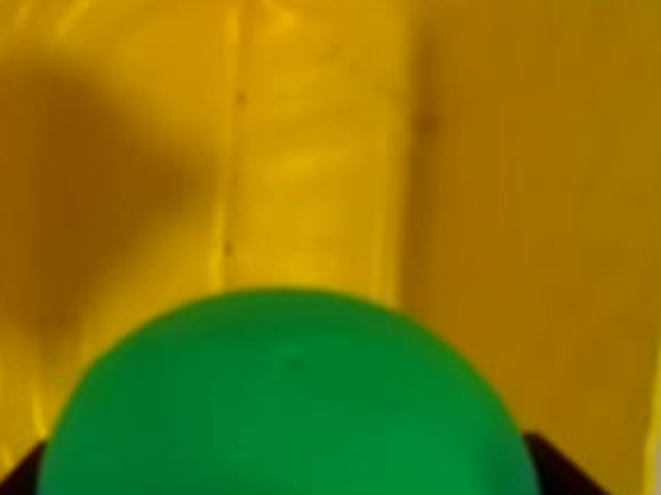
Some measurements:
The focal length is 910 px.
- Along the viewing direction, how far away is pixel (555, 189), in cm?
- around 24.2 centimetres
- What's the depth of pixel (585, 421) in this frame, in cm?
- around 22.3 centimetres
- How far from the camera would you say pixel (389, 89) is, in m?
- around 0.291 metres
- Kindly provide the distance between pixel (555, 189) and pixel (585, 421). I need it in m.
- around 0.063 metres
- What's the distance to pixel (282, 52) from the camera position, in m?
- around 0.283 metres
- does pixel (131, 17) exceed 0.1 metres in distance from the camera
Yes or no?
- yes
